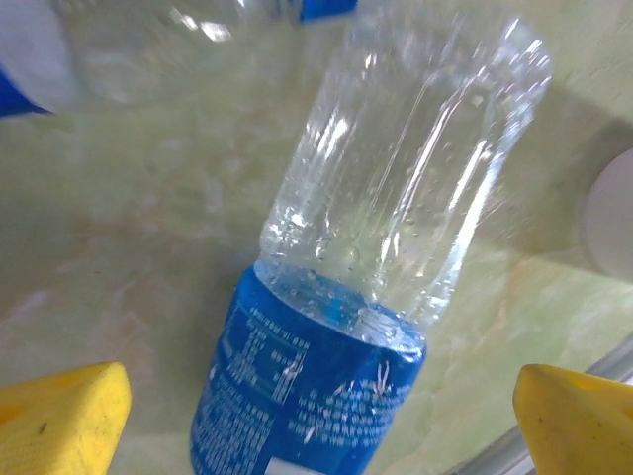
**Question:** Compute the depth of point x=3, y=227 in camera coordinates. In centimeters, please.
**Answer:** 14

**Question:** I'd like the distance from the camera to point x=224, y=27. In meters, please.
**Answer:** 0.14

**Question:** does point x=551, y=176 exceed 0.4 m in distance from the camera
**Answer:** no

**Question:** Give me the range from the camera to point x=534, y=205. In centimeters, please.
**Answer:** 17

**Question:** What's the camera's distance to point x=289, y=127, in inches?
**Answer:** 6

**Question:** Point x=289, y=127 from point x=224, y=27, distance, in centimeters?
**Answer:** 4

